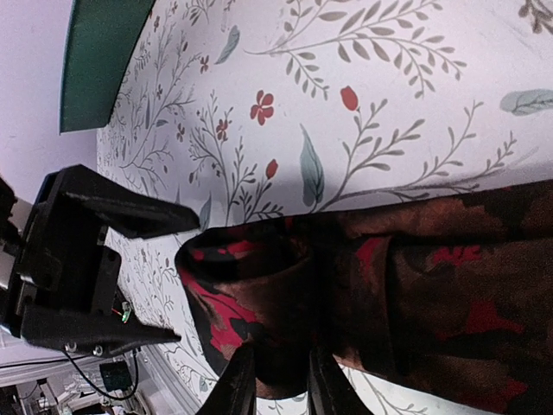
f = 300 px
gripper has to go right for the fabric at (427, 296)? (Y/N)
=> Y
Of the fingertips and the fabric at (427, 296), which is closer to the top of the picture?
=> the fabric at (427, 296)
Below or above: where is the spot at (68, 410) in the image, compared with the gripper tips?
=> below
